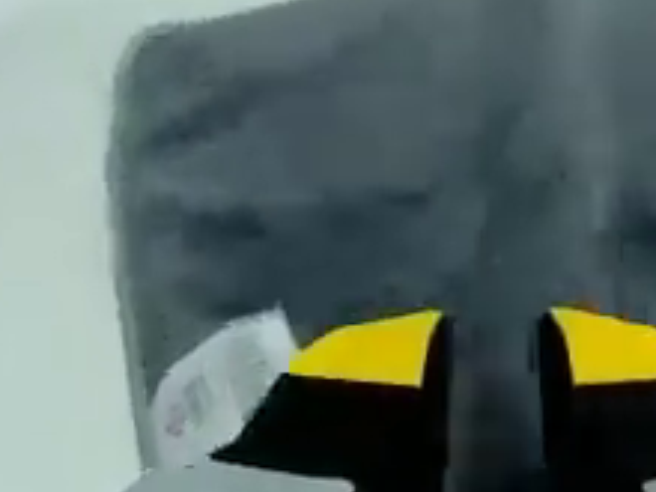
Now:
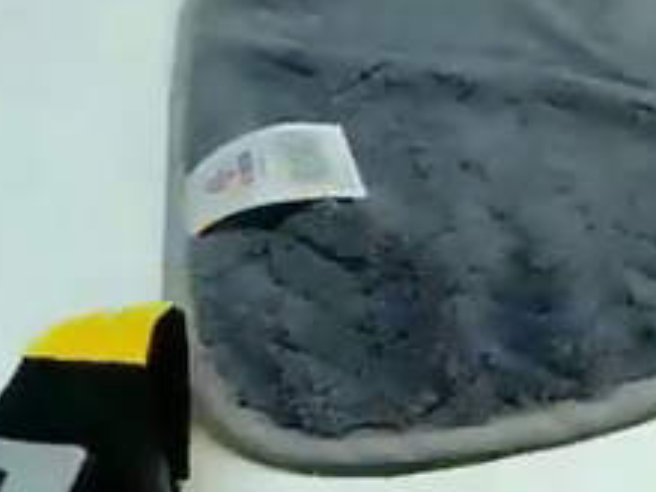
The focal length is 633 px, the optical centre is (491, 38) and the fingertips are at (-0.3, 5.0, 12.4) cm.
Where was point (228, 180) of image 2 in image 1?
[182, 422]
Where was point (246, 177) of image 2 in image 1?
[197, 417]
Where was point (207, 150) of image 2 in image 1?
[160, 373]
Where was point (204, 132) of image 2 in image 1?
[155, 345]
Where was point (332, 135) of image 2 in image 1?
[276, 331]
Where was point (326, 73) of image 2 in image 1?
[269, 219]
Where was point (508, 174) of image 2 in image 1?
[482, 302]
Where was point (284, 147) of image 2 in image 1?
[230, 362]
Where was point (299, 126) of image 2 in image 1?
[243, 326]
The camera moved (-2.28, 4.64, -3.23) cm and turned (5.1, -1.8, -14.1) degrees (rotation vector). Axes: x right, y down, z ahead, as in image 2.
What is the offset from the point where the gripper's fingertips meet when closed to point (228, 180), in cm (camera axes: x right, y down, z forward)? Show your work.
Match in image 1: (182, 422)
Lens distortion: too large to triangulate
Depth by eye ≈ 15.9 cm
Right of the camera ≈ -7.2 cm
Down from the camera ≈ 3.9 cm
Offset = (right, down, depth) − fingertips = (-7.2, 3.9, 15.9) − (-0.3, 5.0, 12.4) = (-6.9, -1.1, 3.5) cm
Between the fingers? no
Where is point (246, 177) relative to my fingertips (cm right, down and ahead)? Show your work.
Match in image 1: (197, 417)
Lens distortion: too large to triangulate
Depth by eye ≈ 16.0 cm
Right of the camera ≈ -6.7 cm
Down from the camera ≈ 3.8 cm
Offset = (right, down, depth) − fingertips = (-6.7, 3.8, 16.0) − (-0.3, 5.0, 12.4) = (-6.4, -1.2, 3.6) cm
Between the fingers? no
